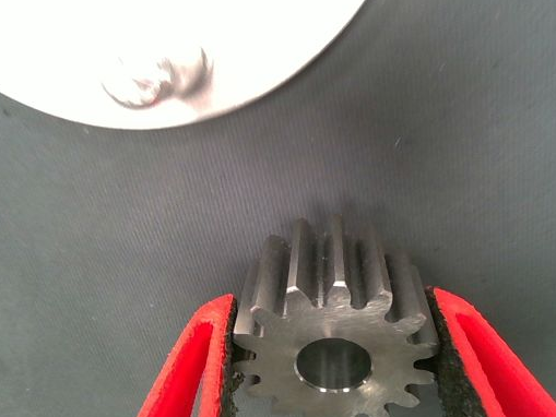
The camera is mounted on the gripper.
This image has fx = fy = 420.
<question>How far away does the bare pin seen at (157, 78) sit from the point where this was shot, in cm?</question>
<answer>7.5</answer>
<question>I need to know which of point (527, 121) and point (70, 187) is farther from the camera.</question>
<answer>point (70, 187)</answer>
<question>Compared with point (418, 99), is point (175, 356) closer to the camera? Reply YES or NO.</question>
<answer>YES</answer>
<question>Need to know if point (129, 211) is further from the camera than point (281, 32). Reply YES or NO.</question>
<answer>YES</answer>
